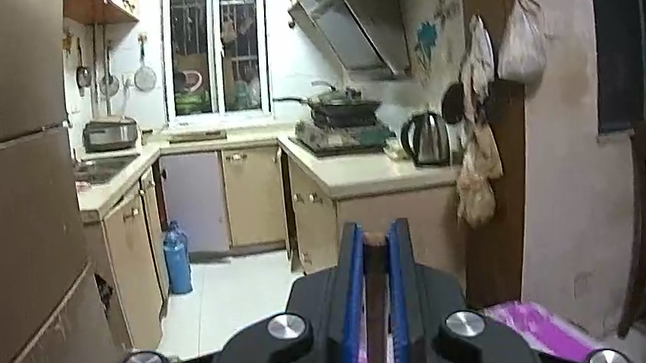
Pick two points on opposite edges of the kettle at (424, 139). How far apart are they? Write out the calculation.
Real span ≈ 18.6 cm
Opposite edges: (401, 143), (448, 137)
Span in pixels = √((448 - 401)² + (143 - 137)²) = 47 px
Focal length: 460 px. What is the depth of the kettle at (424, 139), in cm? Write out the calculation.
Distance from the camera = focal length × real span / span in pixels = 460 × 18.6 / 47 = 182.0 cm
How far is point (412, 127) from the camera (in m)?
1.797
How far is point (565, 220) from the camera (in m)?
1.538
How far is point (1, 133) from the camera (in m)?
0.601
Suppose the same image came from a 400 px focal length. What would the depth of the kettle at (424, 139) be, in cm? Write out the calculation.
Distance from the camera = focal length × real span / span in pixels = 400 × 18.6 / 47 = 158.3 cm
